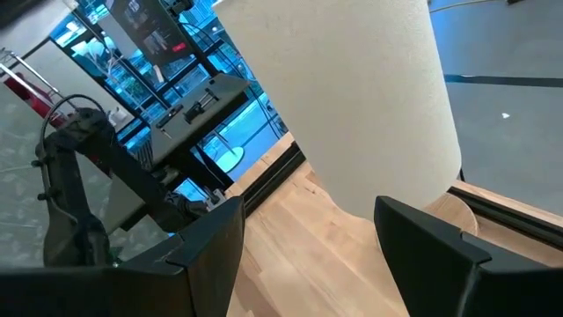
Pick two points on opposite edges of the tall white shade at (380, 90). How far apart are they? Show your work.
True size ≈ 14.3 cm
Opposite edges: (280, 113), (444, 76)
Size in pixels = √((444 - 280)² + (113 - 76)²) = 168 px
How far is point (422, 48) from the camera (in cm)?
21.3
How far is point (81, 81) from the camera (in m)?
2.493
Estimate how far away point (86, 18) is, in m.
2.873
